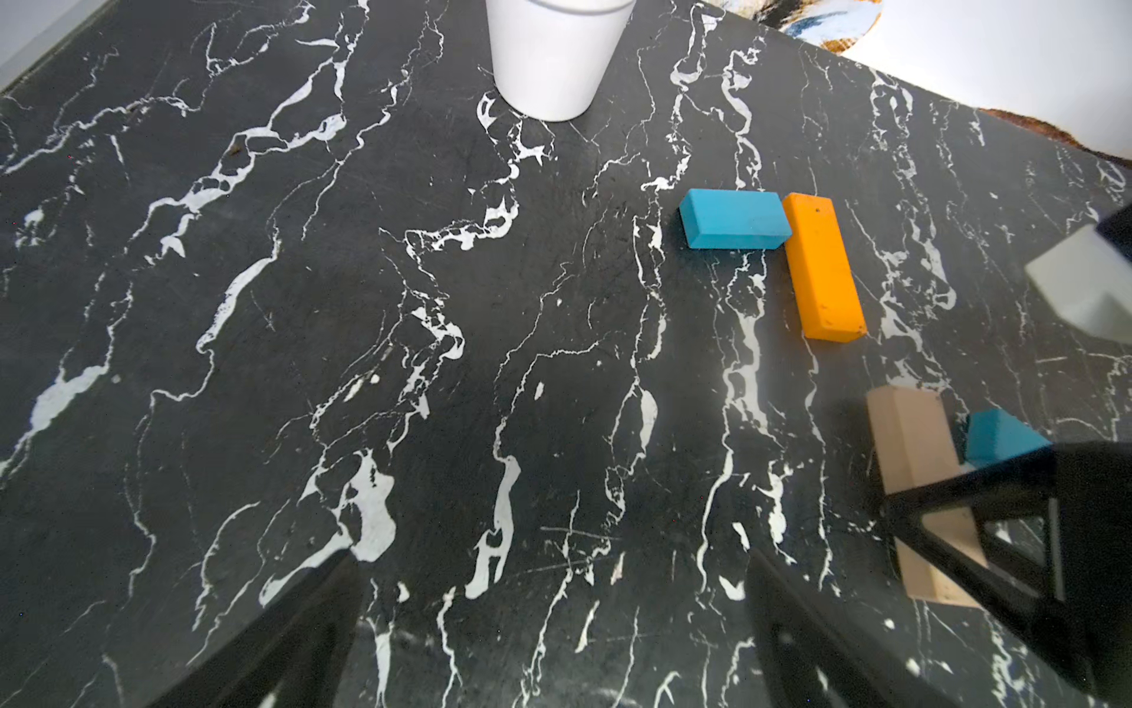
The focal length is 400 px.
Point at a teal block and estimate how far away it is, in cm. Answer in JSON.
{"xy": [733, 219], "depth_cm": 22.9}
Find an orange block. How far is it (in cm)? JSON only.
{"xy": [831, 313], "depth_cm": 21.7}
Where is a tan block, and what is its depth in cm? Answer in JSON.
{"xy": [917, 458], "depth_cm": 18.2}
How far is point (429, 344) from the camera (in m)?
0.19
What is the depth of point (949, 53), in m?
0.34
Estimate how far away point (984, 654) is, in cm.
18.0
